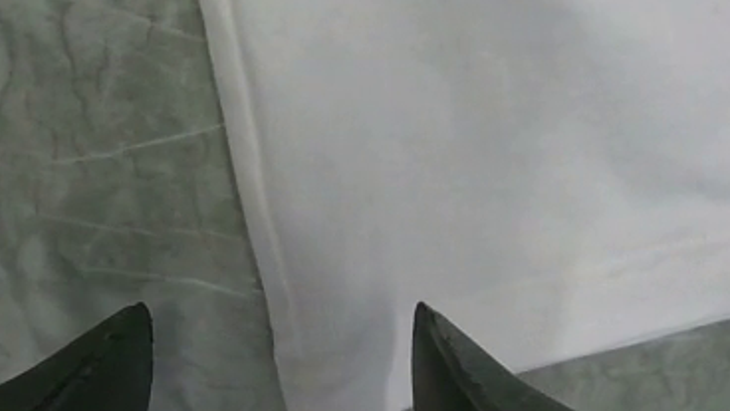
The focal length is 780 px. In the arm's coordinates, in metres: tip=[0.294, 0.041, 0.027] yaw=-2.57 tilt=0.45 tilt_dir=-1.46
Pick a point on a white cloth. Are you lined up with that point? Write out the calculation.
White cloth: at (564, 26)
Going straight down, the gripper lands at: (262, 281)
Offset right in the image ≈ 0.061 m
Offset up in the image ≈ 0.051 m
Image right, in the arm's axes = (cos(yaw), sin(yaw)) = (cos(-2.57), sin(-2.57)) = (-0.841, -0.541)
Image up, in the arm's axes = (-sin(yaw), cos(yaw)) = (0.541, -0.841)
Move = offset right × image right + offset up × image up = 0.061 × (-0.841, -0.541) + 0.051 × (0.541, -0.841) = (-0.024, -0.076) m
Goal = tip + move = (0.294, 0.041) + (-0.024, -0.076) = (0.270, -0.035) m
Length of the move = √((-0.024)² + (-0.076)²) = 0.080 m
Lined up (within 0.02 m)? 0.080 ≥ 0.02, so no
